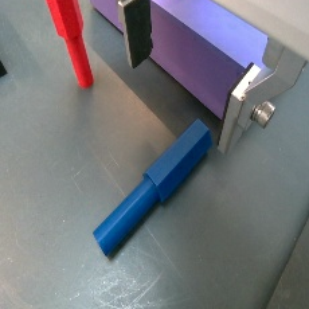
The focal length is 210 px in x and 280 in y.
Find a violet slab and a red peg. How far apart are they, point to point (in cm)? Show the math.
Violet slab: at (201, 47), depth ≈ 16.8 cm
Red peg: at (65, 26), depth ≈ 16.4 cm
Gap in the image plane ≈ 10.9 cm
Depth gap = 16.8 - 16.4 = 0.4 cm
Straight-line distance = sqrt(gap in the image plane^2 + depth gap^2) = sqrt(10.9^2 + 0.4^2) = 10.9 cm
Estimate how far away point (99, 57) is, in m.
0.233
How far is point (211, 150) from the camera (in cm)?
17.9
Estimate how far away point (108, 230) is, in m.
0.131
